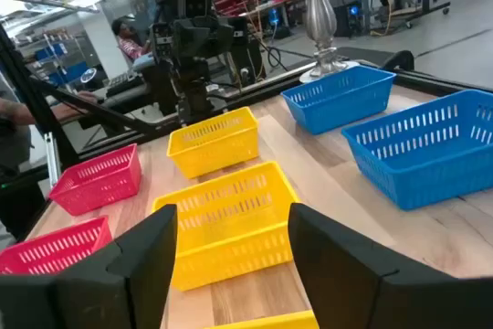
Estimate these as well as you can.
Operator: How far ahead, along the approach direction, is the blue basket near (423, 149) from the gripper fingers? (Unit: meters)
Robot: 0.25
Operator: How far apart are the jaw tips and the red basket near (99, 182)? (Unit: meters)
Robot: 0.45
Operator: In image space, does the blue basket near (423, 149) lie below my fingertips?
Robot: no
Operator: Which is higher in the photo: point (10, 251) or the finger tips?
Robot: the finger tips
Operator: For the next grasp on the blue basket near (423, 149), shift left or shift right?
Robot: right
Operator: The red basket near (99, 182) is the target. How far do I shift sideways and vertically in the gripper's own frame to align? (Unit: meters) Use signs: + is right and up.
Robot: (-0.19, -0.15)
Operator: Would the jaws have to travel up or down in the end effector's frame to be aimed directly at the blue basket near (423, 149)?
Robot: down
